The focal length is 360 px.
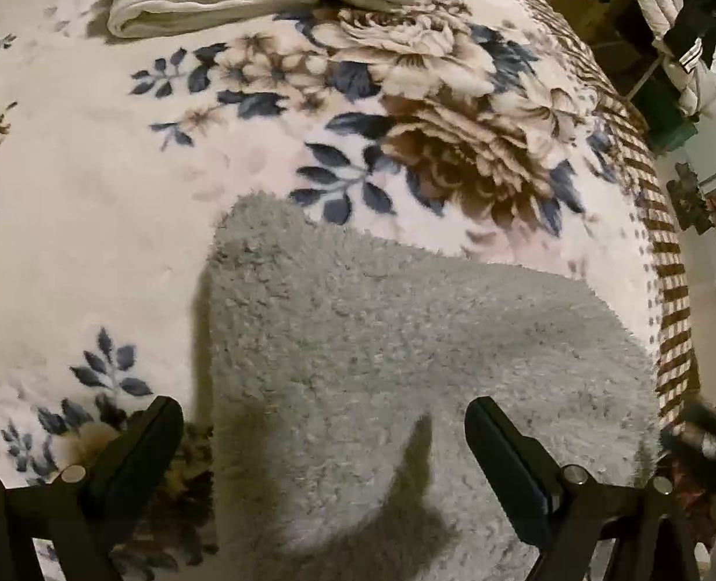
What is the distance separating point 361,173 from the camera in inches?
9.06

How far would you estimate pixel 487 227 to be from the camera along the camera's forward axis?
24.6 cm

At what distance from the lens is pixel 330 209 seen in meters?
0.219

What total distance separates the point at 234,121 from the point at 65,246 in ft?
0.475

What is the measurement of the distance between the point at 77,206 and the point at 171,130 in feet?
0.278

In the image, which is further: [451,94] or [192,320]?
[451,94]

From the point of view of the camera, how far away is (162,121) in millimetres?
206

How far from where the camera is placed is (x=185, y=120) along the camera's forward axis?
210 millimetres

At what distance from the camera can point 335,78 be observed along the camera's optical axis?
247mm

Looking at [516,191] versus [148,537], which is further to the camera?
[516,191]

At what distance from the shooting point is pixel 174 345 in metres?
0.184

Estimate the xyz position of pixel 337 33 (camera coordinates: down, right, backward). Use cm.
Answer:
(-23.3, -1.2, -26.2)

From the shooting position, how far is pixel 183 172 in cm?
20.2

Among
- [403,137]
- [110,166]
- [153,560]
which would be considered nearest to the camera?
[153,560]

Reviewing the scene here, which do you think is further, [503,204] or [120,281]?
[503,204]

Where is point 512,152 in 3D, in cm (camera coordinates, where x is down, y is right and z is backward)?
(-11.8, 13.5, -27.1)

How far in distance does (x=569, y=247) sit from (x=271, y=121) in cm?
25.7

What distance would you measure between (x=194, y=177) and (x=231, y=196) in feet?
0.095

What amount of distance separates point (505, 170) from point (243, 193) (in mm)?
205

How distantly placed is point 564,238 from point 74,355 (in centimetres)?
37.2

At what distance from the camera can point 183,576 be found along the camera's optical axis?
15.0 centimetres

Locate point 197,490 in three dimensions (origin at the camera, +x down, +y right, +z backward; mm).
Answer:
(118, -91, -169)

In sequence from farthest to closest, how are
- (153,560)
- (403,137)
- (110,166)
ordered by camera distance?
(403,137) → (110,166) → (153,560)
